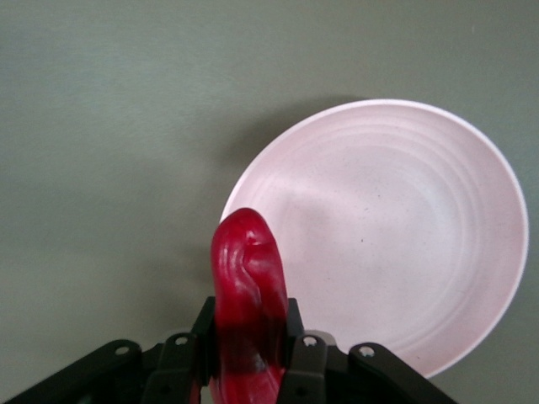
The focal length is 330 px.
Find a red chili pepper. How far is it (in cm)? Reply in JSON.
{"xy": [251, 300], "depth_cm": 12.7}
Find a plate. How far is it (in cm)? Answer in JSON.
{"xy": [392, 205], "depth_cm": 21.7}
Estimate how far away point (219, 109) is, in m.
0.20
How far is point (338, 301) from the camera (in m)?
0.23
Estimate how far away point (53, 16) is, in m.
0.19
